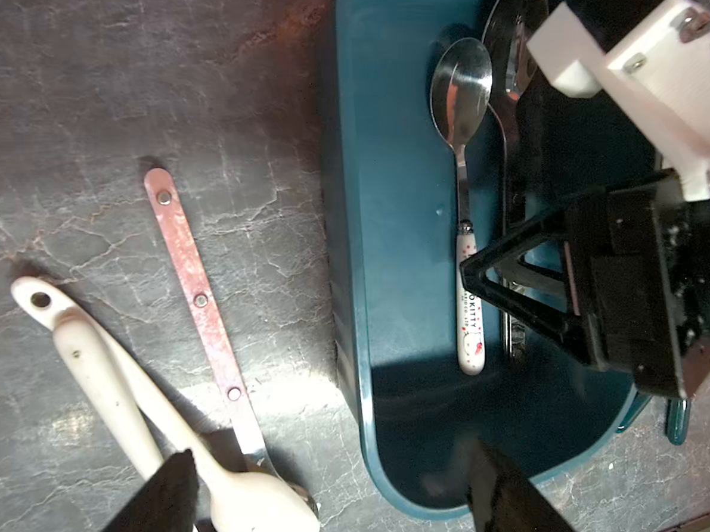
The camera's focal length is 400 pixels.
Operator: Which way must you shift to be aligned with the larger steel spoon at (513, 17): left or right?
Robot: Right for the larger steel spoon at (513, 17).
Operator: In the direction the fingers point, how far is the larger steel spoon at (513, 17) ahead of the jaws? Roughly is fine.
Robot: 17 cm along the approach axis.
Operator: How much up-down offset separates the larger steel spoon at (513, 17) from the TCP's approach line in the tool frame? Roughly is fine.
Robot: Moving 9 cm up aligns it.
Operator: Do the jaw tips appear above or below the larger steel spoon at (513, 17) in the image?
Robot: In the image, the jaw tips are below the larger steel spoon at (513, 17).
